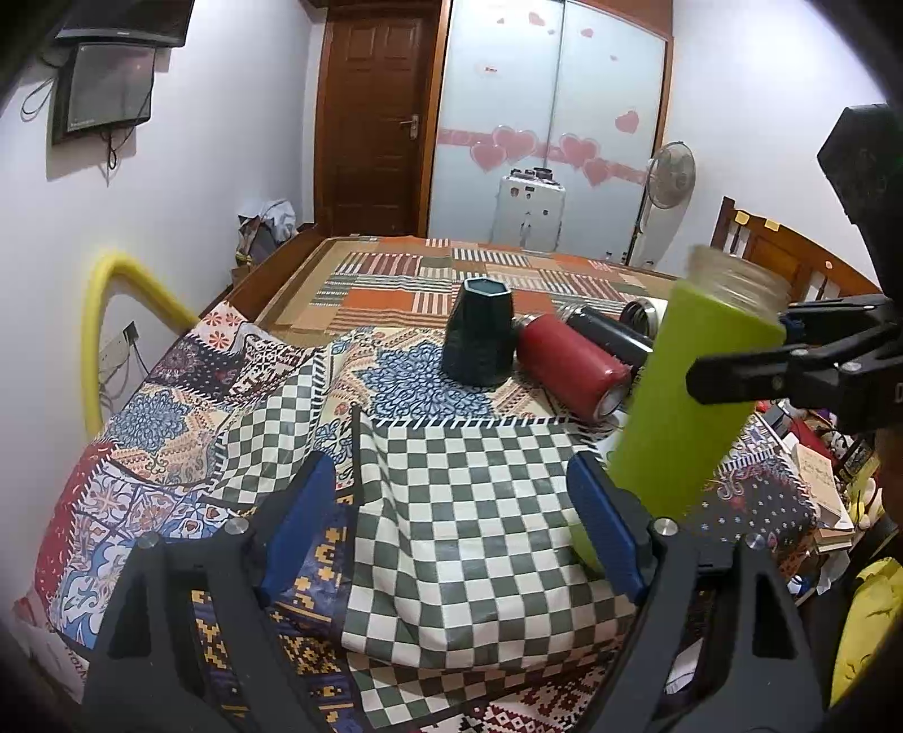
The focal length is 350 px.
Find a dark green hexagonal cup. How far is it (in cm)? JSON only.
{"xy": [479, 332], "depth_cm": 30.7}
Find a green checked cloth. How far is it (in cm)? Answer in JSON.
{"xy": [468, 507], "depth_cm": 21.7}
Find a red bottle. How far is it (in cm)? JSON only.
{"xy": [570, 365], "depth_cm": 28.4}
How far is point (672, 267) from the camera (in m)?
1.823
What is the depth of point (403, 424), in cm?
27.9
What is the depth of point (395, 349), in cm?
37.3
